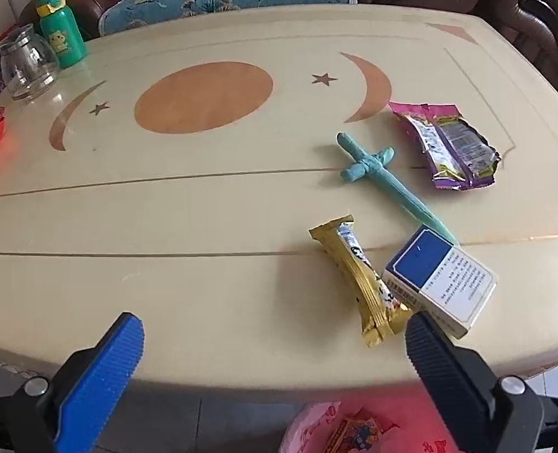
Could you estimate how far the spot at pixel (403, 137) is from the camera (cm)? A rough figure will do.
38 cm.

Work out how far the spot at pixel (15, 360) is from the camera's viewpoint. Answer in cm. A rough figure will do.
26 cm.

More than 80 cm between the camera and the spot at pixel (10, 172)? Answer yes or no.
No.

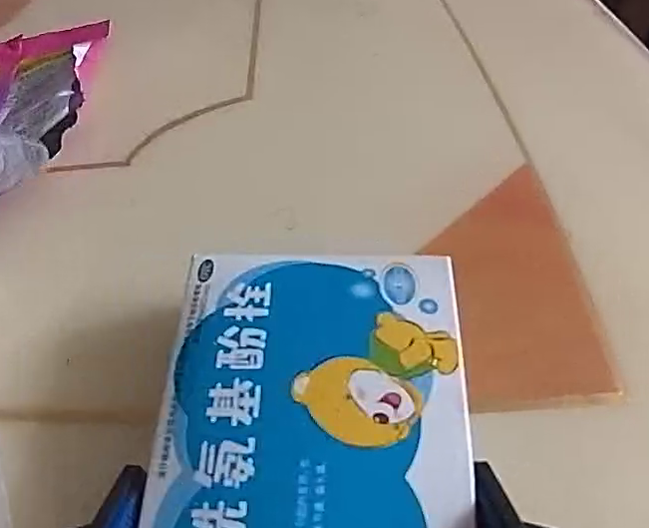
Could you estimate how far the spot at pixel (525, 13) is from the camera (cm)? A rough figure will do.
31 cm.

Work out how far the spot at pixel (331, 482) is from the camera's viewpoint. Answer in cm. A rough figure will do.
10 cm.

More than 12 cm between the camera and the spot at pixel (643, 320)? Answer yes or no.
Yes.

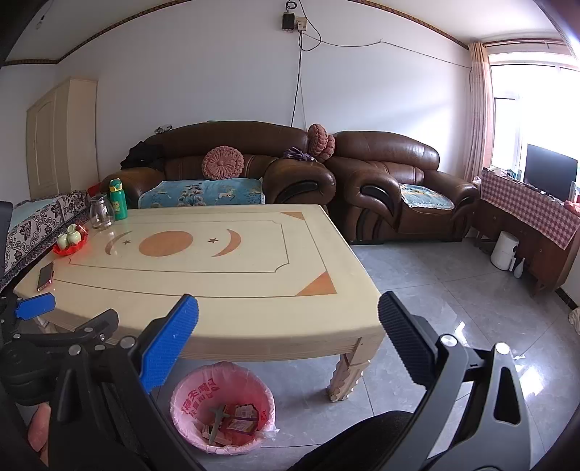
Could you estimate how far the spot at pixel (320, 371) is from the camera (cm)? A rough figure will do.
75 cm.

Work out how far the spot at pixel (112, 147) is from the camera's viewpoint. Answer in cm. A rough figure will do.
190 cm.

More than 240 cm between the camera and the spot at pixel (428, 272)? Answer yes or no.
No.

